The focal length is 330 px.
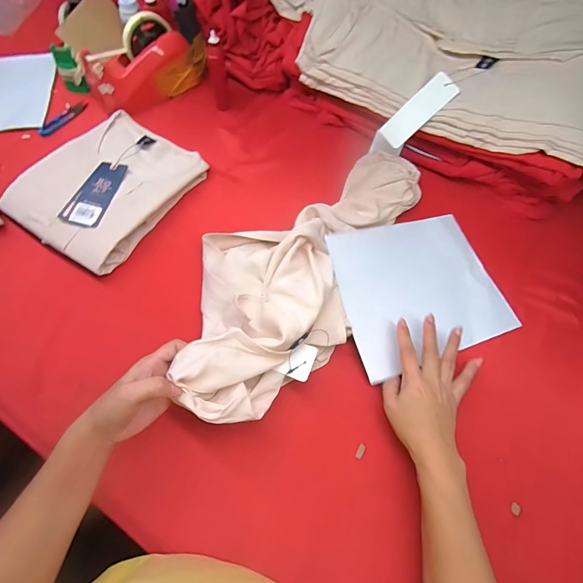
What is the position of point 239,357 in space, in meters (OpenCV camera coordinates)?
(-0.059, 0.075, 0.370)

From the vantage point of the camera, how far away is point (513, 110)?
0.48 m

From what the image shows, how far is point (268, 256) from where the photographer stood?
1.413 feet

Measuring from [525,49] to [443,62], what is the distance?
0.12 meters

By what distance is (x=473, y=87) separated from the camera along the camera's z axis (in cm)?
49.8

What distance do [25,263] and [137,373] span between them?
0.28 m

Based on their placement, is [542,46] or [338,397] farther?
[542,46]

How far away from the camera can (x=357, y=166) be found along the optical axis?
56.1 centimetres

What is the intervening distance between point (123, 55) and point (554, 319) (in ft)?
2.71

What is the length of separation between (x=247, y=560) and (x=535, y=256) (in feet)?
1.97

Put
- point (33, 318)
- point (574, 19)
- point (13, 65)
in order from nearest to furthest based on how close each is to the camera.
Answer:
1. point (33, 318)
2. point (574, 19)
3. point (13, 65)

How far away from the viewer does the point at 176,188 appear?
522mm

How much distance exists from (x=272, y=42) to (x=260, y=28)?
0.03 m

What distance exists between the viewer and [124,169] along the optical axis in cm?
51.9

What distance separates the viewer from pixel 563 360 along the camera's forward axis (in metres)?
0.46

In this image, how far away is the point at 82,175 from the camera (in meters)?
0.50

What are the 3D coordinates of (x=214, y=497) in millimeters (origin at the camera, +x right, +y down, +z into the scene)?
(-91, 244, 390)

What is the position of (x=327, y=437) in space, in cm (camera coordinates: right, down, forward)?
(4.6, 18.4, 41.5)

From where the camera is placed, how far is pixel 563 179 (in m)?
0.47

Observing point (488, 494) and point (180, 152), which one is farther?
point (180, 152)

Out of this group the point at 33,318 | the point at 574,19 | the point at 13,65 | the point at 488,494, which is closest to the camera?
the point at 488,494

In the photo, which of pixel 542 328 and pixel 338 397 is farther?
pixel 542 328

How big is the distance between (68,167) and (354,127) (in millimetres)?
489
